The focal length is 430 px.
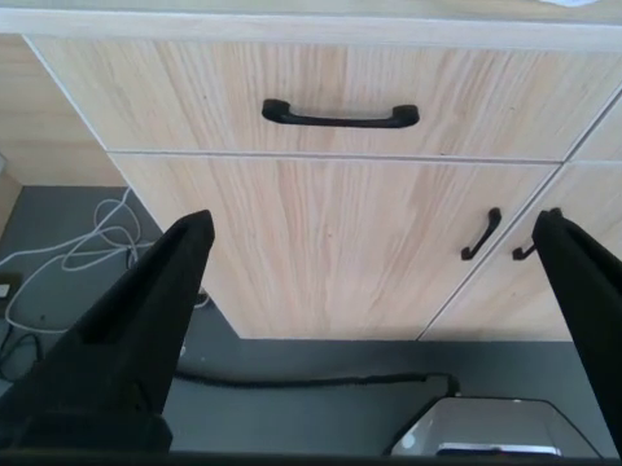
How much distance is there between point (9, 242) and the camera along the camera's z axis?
1198mm

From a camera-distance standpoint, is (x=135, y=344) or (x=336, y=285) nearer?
(x=135, y=344)

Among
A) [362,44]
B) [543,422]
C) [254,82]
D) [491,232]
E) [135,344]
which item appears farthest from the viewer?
[543,422]

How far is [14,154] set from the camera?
1165 millimetres

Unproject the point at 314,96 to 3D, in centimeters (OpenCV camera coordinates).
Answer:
(0.4, -11.1, 35.6)

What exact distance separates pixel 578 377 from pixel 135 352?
1.22m

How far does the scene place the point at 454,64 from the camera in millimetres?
321

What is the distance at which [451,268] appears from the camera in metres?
0.65

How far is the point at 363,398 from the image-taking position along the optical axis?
1.01 meters

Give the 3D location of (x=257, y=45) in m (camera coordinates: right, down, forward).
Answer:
(-0.037, -0.133, 0.316)

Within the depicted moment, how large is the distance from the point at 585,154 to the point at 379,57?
23.8cm

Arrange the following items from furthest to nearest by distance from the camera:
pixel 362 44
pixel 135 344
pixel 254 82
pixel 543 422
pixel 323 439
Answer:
pixel 323 439, pixel 543 422, pixel 254 82, pixel 362 44, pixel 135 344

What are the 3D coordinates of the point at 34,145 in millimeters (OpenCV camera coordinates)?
(-672, -214, 1129)

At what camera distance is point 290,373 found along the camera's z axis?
103.8cm

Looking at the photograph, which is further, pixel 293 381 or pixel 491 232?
pixel 293 381

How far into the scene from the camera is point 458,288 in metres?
0.72

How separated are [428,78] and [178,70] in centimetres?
19.1

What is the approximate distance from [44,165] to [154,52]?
104.5 cm

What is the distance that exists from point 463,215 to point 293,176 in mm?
211

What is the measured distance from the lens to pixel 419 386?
3.339 ft

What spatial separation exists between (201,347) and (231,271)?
1.557 ft

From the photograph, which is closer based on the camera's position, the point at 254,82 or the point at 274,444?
the point at 254,82

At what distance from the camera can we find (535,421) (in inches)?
33.02
